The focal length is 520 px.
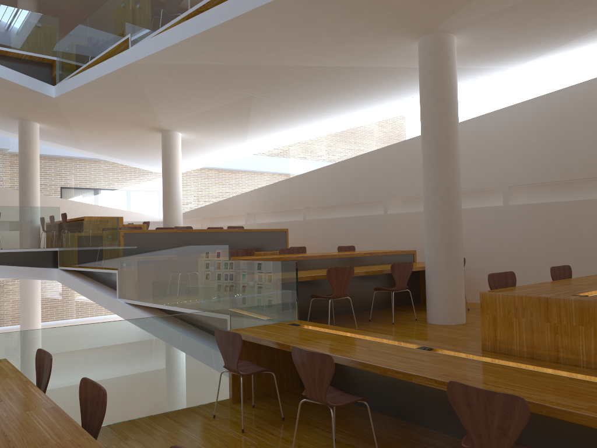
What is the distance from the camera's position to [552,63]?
6753 millimetres

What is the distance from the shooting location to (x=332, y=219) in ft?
32.6

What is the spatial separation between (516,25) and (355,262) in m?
3.37

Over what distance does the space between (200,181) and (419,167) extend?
24.9ft

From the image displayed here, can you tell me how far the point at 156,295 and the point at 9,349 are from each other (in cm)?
334

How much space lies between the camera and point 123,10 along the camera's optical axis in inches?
300

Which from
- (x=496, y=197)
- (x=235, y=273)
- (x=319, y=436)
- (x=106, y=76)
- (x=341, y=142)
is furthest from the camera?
(x=341, y=142)

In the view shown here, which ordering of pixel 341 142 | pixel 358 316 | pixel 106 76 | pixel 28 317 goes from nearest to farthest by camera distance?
pixel 358 316 < pixel 106 76 < pixel 341 142 < pixel 28 317

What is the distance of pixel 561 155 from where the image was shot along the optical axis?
21.5 ft

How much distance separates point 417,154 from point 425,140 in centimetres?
250

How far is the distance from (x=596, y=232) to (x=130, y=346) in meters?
5.44

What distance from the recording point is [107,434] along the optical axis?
12.1 feet

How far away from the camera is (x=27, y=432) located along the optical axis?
2.08 meters

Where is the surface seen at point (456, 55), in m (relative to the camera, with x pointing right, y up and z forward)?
(2.00, 2.13, 6.54)

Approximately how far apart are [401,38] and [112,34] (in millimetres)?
4550

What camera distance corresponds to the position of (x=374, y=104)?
8.82 meters

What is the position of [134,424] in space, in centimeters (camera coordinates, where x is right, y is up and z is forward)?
(-123, -150, 387)

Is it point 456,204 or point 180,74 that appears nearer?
point 456,204

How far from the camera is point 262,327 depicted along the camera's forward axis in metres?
4.46

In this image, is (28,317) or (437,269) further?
(28,317)

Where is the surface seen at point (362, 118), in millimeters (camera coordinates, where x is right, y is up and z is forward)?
(1167, 1924, 9455)

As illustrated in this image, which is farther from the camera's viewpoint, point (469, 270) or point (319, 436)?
point (469, 270)

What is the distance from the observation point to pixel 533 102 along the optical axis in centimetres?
684
